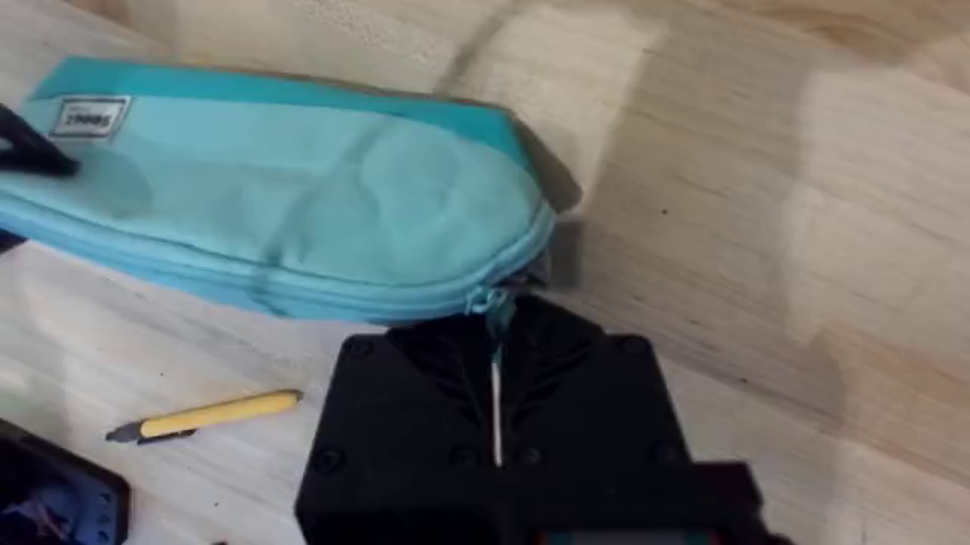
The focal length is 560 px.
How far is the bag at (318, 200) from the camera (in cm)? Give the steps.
True size ≈ 17.8 cm
Endpoints: (80, 169), (552, 232)
Apparent size = √((552 − 80)² + (232 − 169)²) = 476 px
Distance from the camera = focal length × true size ÷ apparent size = 560 × 17.8 ÷ 476 = 20.9 cm
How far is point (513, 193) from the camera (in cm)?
19.5
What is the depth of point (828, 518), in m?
0.26
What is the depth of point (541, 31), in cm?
20.8
